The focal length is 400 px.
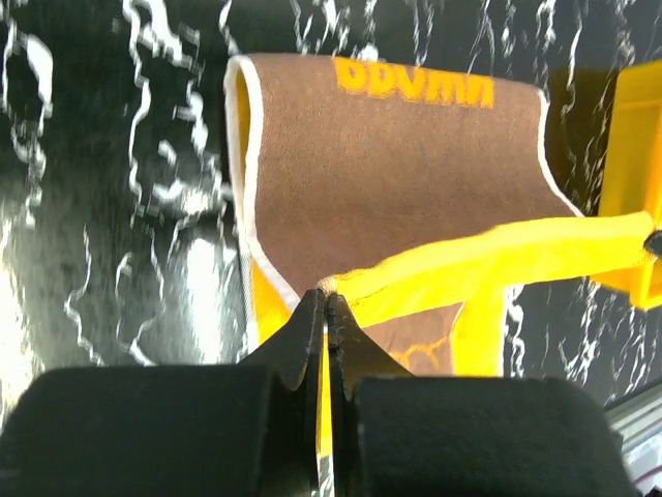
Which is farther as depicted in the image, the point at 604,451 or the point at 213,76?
the point at 213,76

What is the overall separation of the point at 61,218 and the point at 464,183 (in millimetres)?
258

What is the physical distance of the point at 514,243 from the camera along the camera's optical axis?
0.731 feet

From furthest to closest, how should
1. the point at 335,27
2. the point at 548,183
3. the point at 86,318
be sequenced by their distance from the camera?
the point at 548,183
the point at 335,27
the point at 86,318

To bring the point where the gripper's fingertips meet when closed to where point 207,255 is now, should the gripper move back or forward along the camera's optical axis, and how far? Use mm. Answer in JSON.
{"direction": "forward", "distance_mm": 89}

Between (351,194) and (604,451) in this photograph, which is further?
(351,194)

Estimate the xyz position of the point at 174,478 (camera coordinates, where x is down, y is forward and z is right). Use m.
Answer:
(0.016, 0.029, -0.011)

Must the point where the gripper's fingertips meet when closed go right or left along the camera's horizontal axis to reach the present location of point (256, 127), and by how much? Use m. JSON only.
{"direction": "left", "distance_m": 0.040}

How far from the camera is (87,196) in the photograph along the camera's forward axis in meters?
0.203

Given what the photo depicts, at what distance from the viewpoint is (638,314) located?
20.95 inches

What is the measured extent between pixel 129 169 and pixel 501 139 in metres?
0.264

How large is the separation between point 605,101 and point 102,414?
50.1 cm

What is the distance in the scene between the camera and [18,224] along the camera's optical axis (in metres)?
0.191

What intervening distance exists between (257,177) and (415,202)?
11.3cm

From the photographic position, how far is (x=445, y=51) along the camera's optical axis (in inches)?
11.56

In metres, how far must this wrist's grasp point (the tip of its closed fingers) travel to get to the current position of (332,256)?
0.081

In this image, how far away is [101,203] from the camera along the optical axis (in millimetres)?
207

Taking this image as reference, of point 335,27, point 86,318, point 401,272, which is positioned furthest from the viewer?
point 335,27

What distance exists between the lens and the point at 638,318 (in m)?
0.534

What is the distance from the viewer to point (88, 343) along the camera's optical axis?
0.216 m

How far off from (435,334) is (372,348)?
26.9 centimetres

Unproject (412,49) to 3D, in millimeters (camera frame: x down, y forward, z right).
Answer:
(-142, 279, 56)

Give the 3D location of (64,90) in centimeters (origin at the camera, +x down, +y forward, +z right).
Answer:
(-7.7, 19.0, -12.8)

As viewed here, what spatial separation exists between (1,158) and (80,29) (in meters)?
0.071

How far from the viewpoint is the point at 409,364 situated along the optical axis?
33.2 centimetres

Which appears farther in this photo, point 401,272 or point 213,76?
point 213,76

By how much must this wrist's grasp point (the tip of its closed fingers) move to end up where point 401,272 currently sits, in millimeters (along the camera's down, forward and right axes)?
(-10, 33, 33)
